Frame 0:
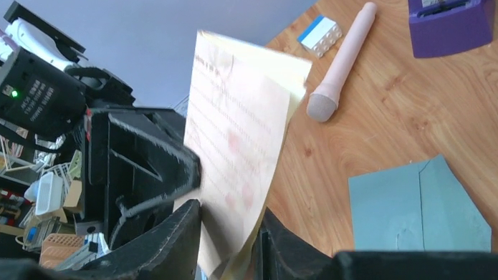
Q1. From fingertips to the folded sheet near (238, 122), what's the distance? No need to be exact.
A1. The fingertips are 5 centimetres from the folded sheet near (238, 122).

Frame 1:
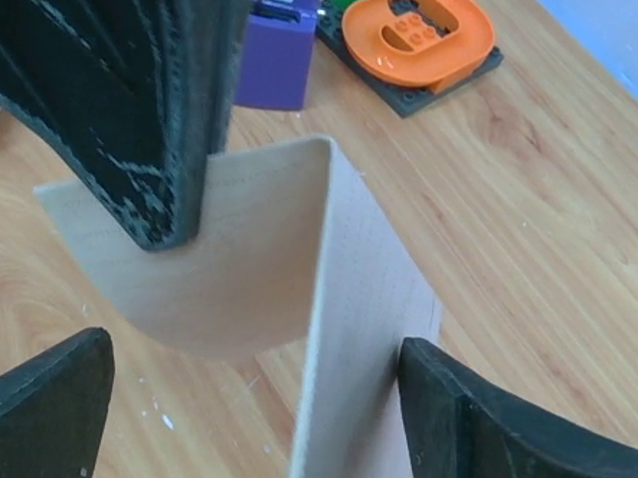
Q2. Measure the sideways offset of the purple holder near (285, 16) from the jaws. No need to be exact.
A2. Probably 1 centimetre right.

